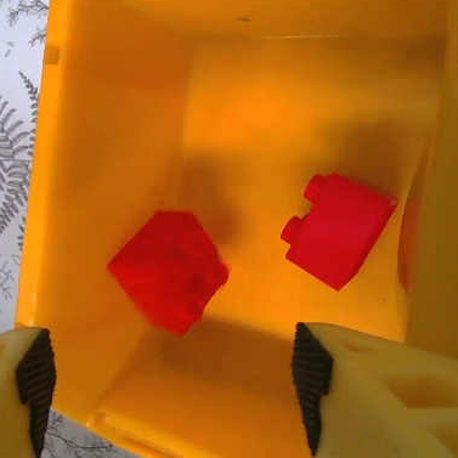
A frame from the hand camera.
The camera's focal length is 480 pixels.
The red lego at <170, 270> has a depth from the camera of 6 inches.
